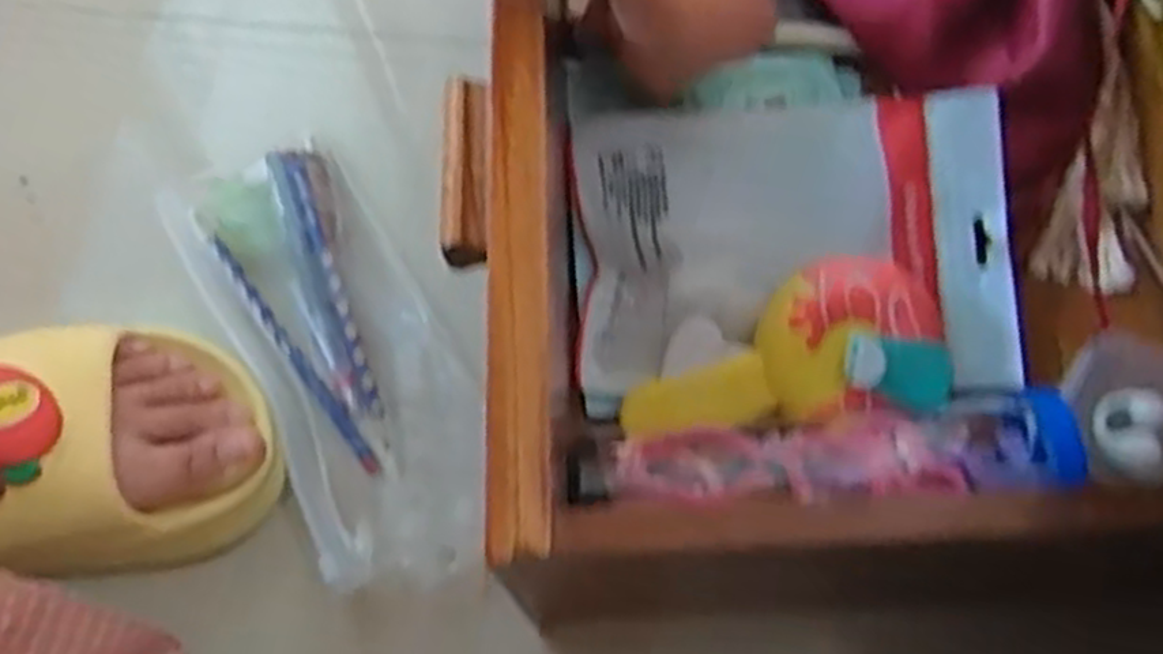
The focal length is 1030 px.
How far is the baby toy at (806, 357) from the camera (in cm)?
40.8
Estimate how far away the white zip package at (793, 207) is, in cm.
43.2
